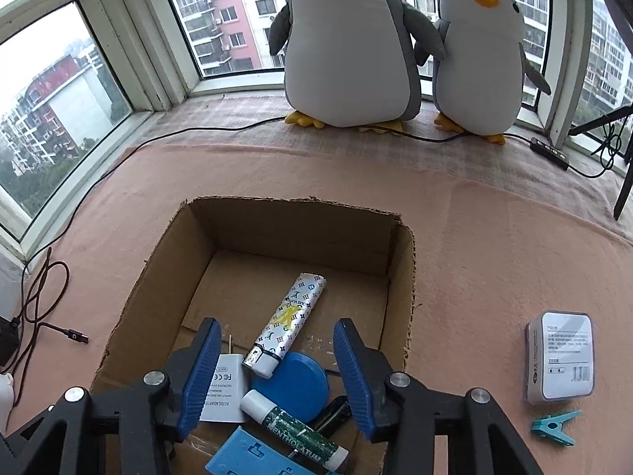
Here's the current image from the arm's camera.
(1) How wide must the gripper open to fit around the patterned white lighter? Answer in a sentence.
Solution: I'd estimate 2.2 cm.
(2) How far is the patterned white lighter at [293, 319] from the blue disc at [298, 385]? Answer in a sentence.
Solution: I get 4.3 cm.
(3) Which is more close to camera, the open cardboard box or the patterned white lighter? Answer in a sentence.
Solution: The open cardboard box is nearer.
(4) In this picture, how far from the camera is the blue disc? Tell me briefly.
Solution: Maybe 15.9 cm.
